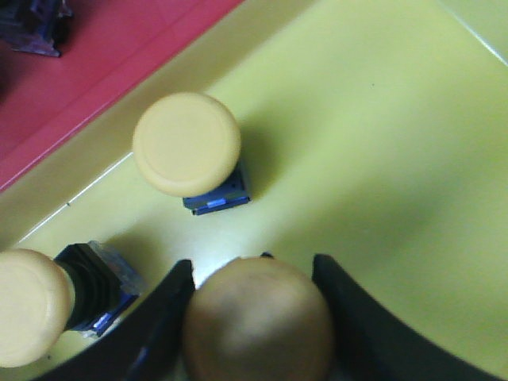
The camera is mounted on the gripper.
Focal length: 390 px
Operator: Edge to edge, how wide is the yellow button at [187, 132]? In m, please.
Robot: 0.038
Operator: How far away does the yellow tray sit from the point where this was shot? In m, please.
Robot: 0.210
